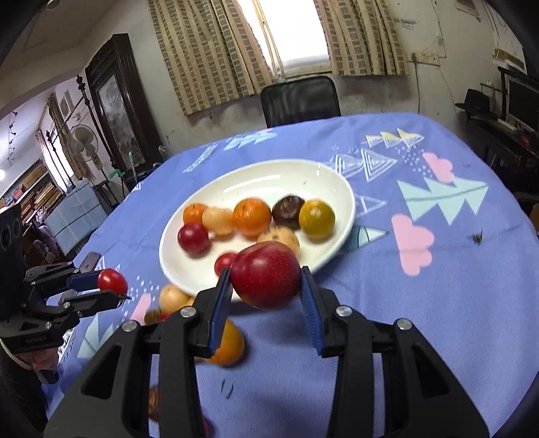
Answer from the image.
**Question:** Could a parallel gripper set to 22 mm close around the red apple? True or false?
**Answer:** False.

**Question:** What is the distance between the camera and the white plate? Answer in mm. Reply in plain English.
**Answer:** Roughly 250 mm.

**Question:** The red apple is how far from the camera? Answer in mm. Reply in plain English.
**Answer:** About 102 mm.

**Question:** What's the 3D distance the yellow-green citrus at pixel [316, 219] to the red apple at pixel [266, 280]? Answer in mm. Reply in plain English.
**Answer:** 115 mm

